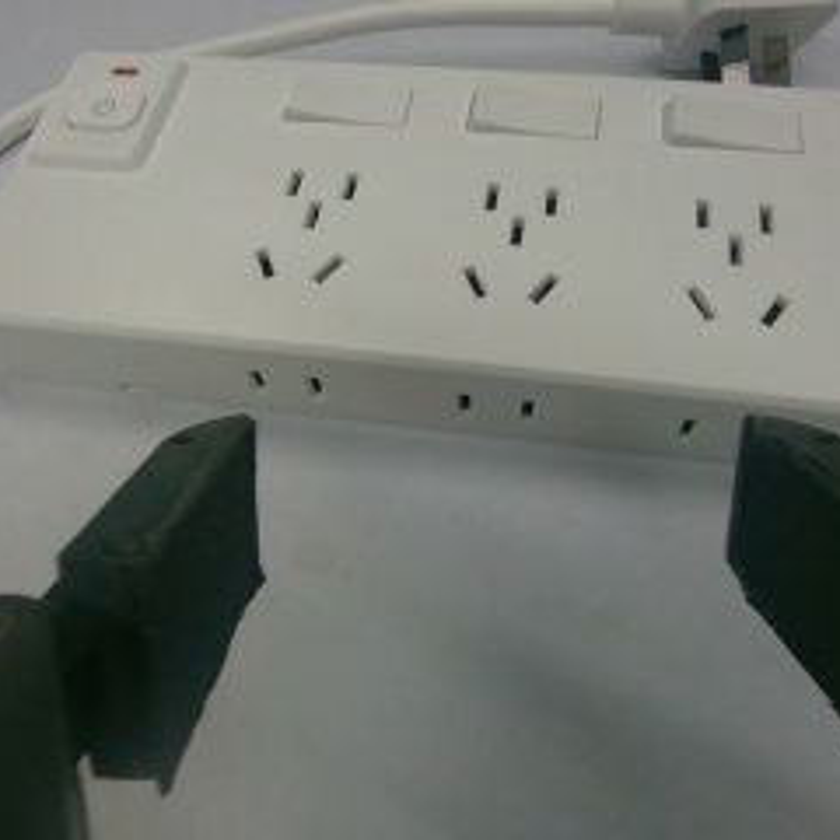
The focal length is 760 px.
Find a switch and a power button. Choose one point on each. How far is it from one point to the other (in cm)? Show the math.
Switch: at (512, 110), depth ≈ 17.6 cm
Power button: at (103, 106), depth ≈ 18.4 cm
Difference in the image plane ≈ 9.9 cm
Depth difference = 18.4 - 17.6 = 0.8 cm
Distance = sqrt(difference in the image plane^2 + depth difference^2) = sqrt(9.9^2 + 0.8^2) = 9.9 cm
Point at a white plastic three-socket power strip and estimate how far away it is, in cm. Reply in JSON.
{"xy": [614, 264], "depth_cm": 15.4}
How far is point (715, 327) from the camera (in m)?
0.145
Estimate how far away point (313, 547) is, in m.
0.155
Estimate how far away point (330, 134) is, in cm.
17.7
